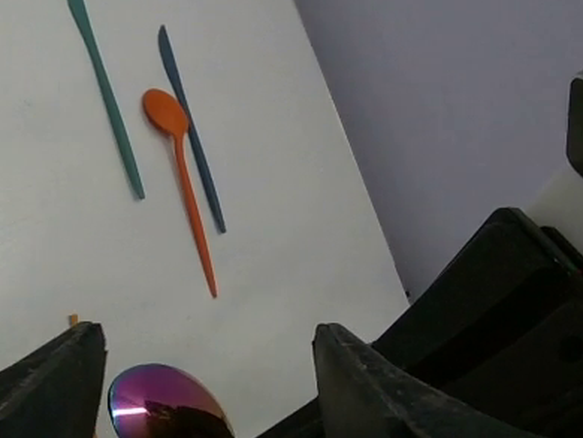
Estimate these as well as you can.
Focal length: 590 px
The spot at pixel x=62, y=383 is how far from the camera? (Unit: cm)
~11.0 cm
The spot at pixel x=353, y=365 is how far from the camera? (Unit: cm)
~11.0 cm
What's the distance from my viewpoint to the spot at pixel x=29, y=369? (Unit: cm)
~10.3 cm
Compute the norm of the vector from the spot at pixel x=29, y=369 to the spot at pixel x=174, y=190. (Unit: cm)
~36.6 cm
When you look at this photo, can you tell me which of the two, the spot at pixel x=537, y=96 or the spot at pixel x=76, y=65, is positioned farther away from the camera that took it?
the spot at pixel x=537, y=96
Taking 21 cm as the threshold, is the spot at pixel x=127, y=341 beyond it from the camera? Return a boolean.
true
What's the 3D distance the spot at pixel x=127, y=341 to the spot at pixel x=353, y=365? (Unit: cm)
~30.2 cm
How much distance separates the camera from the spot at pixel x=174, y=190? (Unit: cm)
~46.2 cm
